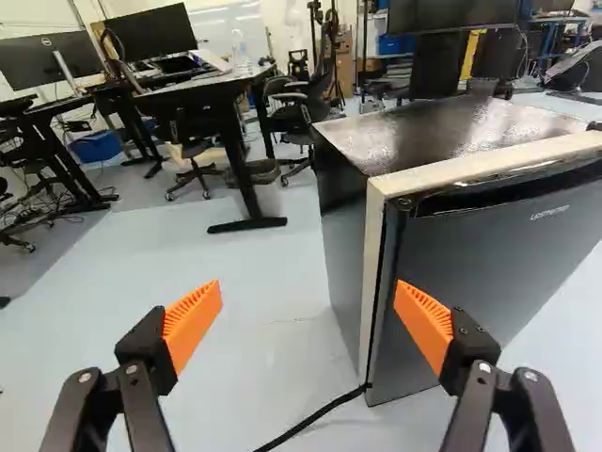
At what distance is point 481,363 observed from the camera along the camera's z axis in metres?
0.106

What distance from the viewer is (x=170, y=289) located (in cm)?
125.3

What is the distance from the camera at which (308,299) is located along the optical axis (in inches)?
42.76

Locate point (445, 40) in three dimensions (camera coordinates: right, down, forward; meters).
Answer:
(1.826, -2.652, 2.977)

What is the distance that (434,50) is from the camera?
10.176 feet

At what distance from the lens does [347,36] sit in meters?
4.070

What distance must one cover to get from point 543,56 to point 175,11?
5.845 metres

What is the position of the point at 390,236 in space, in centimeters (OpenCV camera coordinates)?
(10.1, 0.1, 28.4)

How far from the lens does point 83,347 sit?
1.044 metres

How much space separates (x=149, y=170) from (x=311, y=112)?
237.1 centimetres

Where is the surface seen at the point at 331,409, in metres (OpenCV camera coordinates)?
(0.066, 0.556, 0.716)

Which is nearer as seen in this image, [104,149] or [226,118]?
[226,118]

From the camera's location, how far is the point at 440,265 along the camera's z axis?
31.8 cm

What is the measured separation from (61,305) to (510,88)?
5581 mm

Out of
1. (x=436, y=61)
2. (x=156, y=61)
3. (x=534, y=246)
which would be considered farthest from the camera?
(x=436, y=61)

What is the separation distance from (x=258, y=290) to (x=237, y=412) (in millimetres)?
513

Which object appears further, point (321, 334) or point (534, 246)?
point (321, 334)

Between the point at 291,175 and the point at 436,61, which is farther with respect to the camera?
the point at 436,61

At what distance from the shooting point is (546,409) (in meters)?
0.084

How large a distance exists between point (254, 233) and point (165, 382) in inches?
57.13

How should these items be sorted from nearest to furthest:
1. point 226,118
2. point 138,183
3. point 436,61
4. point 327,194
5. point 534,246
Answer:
point 534,246 < point 327,194 < point 226,118 < point 138,183 < point 436,61

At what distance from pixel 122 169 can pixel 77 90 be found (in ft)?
5.150

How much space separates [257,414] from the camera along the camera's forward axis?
0.771 meters
